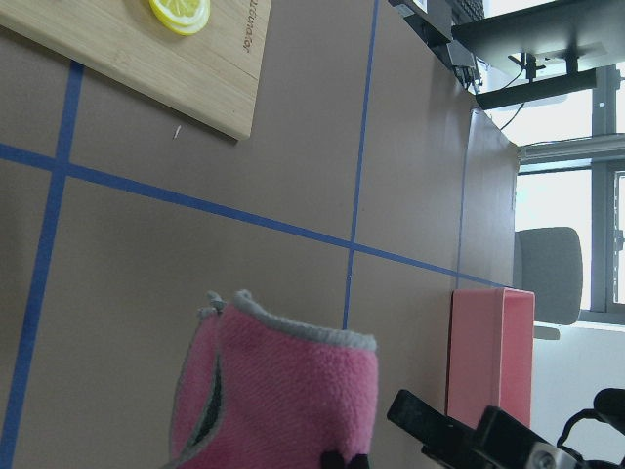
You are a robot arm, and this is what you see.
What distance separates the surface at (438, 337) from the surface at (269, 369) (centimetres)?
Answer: 77.3 cm or so.
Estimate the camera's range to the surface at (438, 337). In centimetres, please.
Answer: The camera is 86.2 cm from the surface at (438, 337).
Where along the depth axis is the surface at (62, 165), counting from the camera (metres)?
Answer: 0.336 m, roughly.
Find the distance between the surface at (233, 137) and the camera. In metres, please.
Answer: Roughly 0.459 m from the viewpoint.
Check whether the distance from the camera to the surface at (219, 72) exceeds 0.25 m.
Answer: Yep
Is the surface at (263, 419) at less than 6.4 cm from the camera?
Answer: Nope
